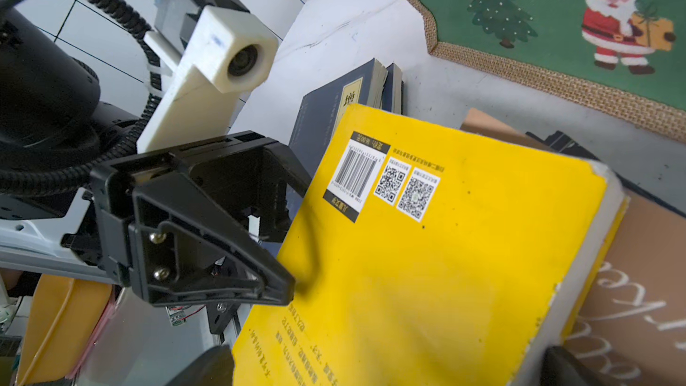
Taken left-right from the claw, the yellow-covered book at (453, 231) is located 2.3 cm right.
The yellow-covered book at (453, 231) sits 11.1 cm from the camera.
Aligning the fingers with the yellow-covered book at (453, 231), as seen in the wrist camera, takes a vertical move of 2.4 cm up.
